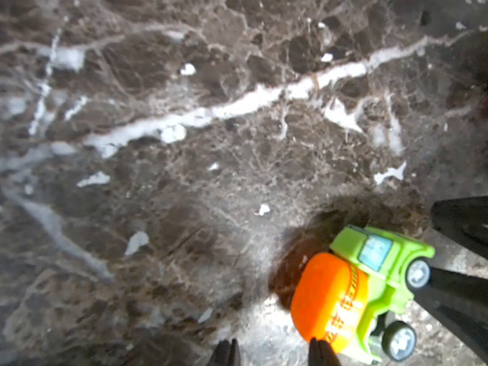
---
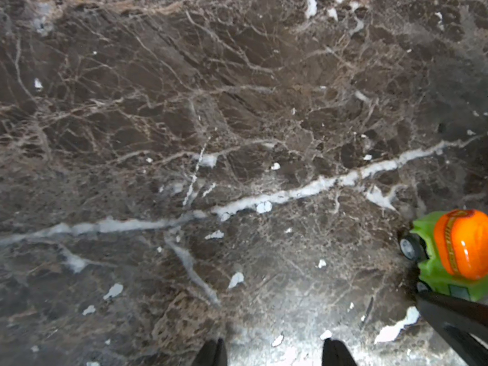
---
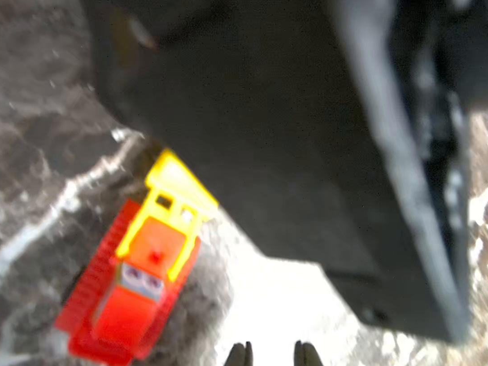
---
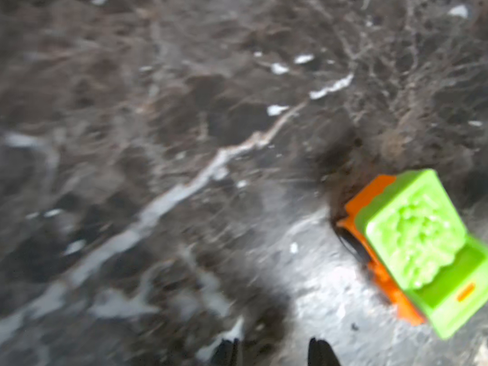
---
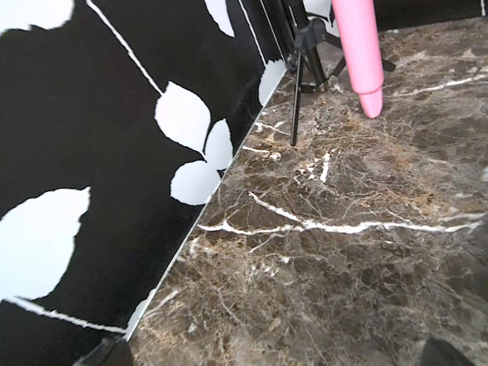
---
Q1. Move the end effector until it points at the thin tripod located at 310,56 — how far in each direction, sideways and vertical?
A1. 5 cm right, then 5 cm up

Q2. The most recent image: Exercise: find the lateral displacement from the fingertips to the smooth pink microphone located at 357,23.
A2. 7 cm right

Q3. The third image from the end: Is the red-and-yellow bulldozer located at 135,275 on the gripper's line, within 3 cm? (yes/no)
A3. No

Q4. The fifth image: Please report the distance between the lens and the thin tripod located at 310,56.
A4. 37 cm

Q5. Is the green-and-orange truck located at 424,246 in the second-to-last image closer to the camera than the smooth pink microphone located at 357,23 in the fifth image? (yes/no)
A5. Yes

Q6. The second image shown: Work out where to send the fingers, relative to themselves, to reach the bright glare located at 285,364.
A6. 1 cm right, then 5 cm down, then 3 cm forward

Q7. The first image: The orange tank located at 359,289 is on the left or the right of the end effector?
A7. Right

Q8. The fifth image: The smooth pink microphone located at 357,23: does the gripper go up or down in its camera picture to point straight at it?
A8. Up

